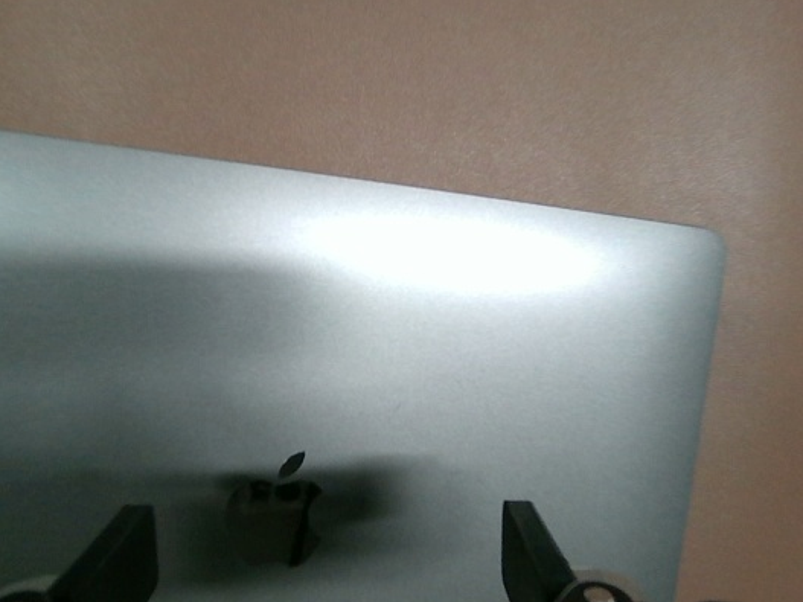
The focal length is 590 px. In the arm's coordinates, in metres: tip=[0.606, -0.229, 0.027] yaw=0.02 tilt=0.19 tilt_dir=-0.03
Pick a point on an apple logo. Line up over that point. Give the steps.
Apple logo: pixel (267, 514)
Where the gripper would land: (322, 477)
Error right in the image ≈ -0.018 m
Error up in the image ≈ -0.010 m
Image right, in the arm's axes = (cos(yaw), sin(yaw)) = (cos(0.02), sin(0.02)) = (1.000, 0.020)
Image up, in the arm's axes = (-sin(yaw), cos(yaw)) = (-0.020, 1.000)
Move = error right · image right + error up · image up = -0.018 · (1.000, 0.020) + (-0.010) · (-0.020, 1.000) = (-0.018, -0.010) m
Target = tip + move = (0.606, -0.229) + (-0.018, -0.010) = (0.588, -0.239) m
Distance to move = √((-0.018)² + (-0.010)²) = 0.021 m
Lined up before the move (within 0.02 m)? 0.021 ≥ 0.02, so no
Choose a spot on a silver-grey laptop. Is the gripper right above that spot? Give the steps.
Silver-grey laptop: pixel (115, 326)
Where the gripper would land: (322, 477)
Error right in the image ≈ -0.060 m
Error up in the image ≈ 0.052 m
Image right, in the arm's axes = (cos(yaw), sin(yaw)) = (cos(0.02), sin(0.02)) = (1.000, 0.020)
Image up, in the arm's axes = (-sin(yaw), cos(yaw)) = (-0.020, 1.000)
Move = error right · image right + error up · image up = -0.060 · (1.000, 0.020) + 0.052 · (-0.020, 1.000) = (-0.061, 0.051) m
Target = tip + move = (0.606, -0.229) + (-0.061, 0.051) = (0.545, -0.178) m
Distance to move = √((-0.061)² + 0.051²) = 0.080 m
Lined up (within 0.02 m)? 0.080 ≥ 0.02, so no
